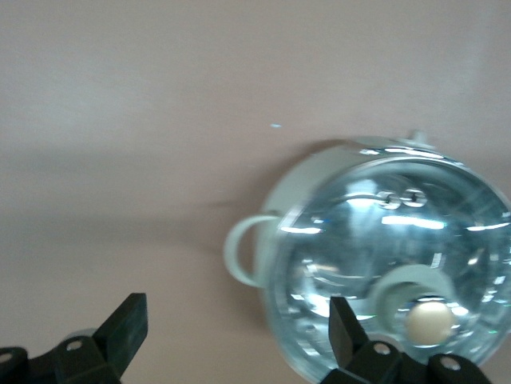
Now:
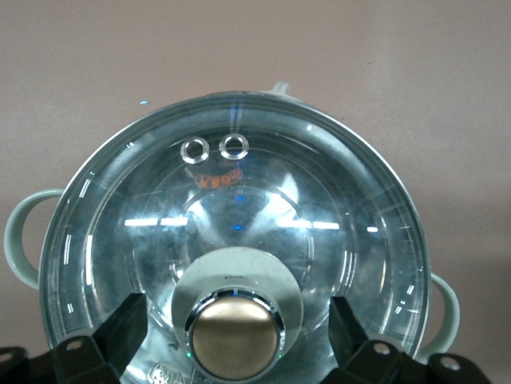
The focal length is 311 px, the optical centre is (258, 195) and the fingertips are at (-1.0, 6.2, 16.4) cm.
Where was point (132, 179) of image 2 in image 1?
[339, 216]
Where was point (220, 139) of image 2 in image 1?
[404, 192]
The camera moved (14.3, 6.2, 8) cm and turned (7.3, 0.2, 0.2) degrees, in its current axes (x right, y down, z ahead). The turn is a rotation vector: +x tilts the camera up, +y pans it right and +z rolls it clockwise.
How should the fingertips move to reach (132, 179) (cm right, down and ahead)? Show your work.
In image 1: (339, 216)
Lens distortion: small
Without the rotation = (339, 216) rotated by (-7.3, -0.2, -0.2) degrees = (339, 256)
Shift in x = 339 - 132 = 207 px
Pixels from centre = 339 - 258 = 81 px
Depth = (focal length * move right - pixels from centre * move ahead) / shift = (311 * 14.3 - 81 * 8) / 207 = (4447.3 - 648) / 207 = 3799.3 / 207 = 18.4 cm
Right of the camera = (x - centre x) * depth / focal length = (132 - 258) * 18.4 / 311 = -7.5 cm
Down from the camera = (y - centre y) * depth / focal length = (179 - 195) * 18.4 / 311 = -0.9 cm
Offset = (right, down, depth) - fingertips = (-7.5, -0.9, 18.4) - (-1.0, 6.2, 16.4) = (-6.5, -7.1, 2.0) cm
Is that point where the fingertips would close? no
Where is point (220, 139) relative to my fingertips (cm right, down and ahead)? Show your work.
In image 1: (404, 192)
Lens distortion: small
Without the rotation = (404, 192) rotated by (-7.3, -0.2, -0.2) degrees = (404, 231)
Shift in x = 404 - 220 = 184 px
Pixels from centre = 404 - 258 = 146 px
Depth = (focal length * move right - pixels from centre * move ahead) / shift = (311 * 14.3 - 146 * 8) / 184 = (4447.3 - 1168) / 184 = 3279.3 / 184 = 17.8 cm
Right of the camera = (x - centre x) * depth / focal length = (220 - 258) * 17.8 / 311 = -2.2 cm
Down from the camera = (y - centre y) * depth / focal length = (139 - 195) * 17.8 / 311 = -3.2 cm
Offset = (right, down, depth) - fingertips = (-2.2, -3.2, 17.8) - (-1.0, 6.2, 16.4) = (-1.2, -9.4, 1.4) cm
Is that point where the fingertips would close? no
